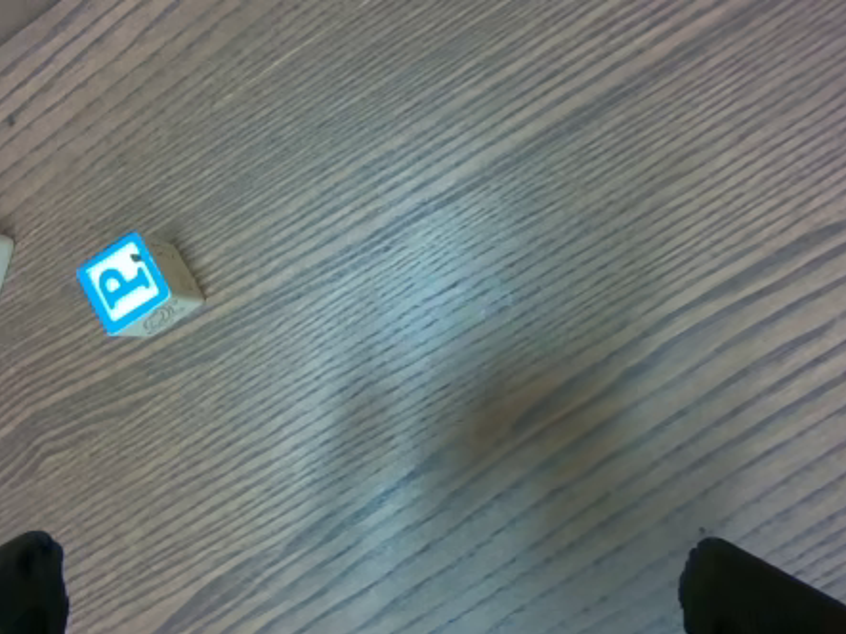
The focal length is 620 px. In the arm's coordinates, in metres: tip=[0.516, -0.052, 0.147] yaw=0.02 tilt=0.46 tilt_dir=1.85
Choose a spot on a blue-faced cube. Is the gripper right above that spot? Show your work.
Blue-faced cube: at (136, 279)
Spot straight below the gripper: (437, 434)
Error right in the picture ≈ -0.112 m
Error up in the picture ≈ 0.059 m
Picture right, in the arm's axes = (cos(yaw), sin(yaw)) = (cos(0.02), sin(0.02)) = (1.000, 0.020)
Picture up, in the arm's axes = (-sin(yaw), cos(yaw)) = (-0.020, 1.000)
Move = error right × picture right + error up × picture up = -0.112 × (1.000, 0.020) + 0.059 × (-0.020, 1.000) = (-0.113, 0.057) m
Goal = tip + move = (0.516, -0.052) + (-0.113, 0.057) = (0.403, 0.005) m
Distance to move = √((-0.113)² + 0.057²) = 0.127 m
Lined up (within 0.02 m)? 0.127 ≥ 0.02, so no
